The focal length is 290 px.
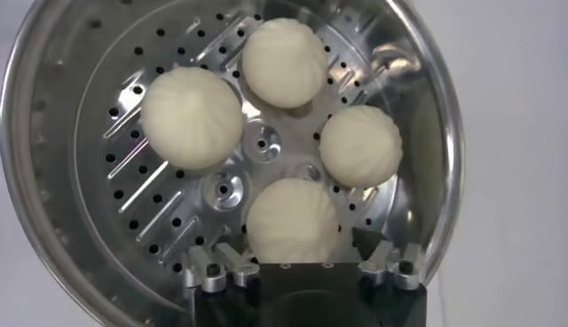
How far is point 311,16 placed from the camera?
0.28 metres

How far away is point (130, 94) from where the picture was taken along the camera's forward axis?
0.23 meters

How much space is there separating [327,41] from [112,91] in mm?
198

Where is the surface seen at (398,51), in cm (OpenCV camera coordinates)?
(10.1, -10.5, 26.0)

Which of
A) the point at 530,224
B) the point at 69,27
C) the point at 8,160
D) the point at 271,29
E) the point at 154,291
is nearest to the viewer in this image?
the point at 8,160

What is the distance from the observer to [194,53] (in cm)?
25.2

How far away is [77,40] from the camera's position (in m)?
0.19

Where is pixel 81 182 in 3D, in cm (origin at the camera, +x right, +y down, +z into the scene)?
(-14.4, 1.0, 20.4)

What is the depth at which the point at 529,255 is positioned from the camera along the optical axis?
345 mm

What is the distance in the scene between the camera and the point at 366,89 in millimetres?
290

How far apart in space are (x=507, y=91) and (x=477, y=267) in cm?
23.1

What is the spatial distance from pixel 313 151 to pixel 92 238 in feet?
0.60

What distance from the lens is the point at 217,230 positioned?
0.23 meters

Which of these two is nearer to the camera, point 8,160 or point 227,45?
point 8,160

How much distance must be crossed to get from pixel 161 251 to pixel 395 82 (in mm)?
250

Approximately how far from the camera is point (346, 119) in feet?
0.82

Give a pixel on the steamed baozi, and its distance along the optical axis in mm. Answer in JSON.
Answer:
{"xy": [193, 117], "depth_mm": 197}

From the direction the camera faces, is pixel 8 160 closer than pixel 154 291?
Yes
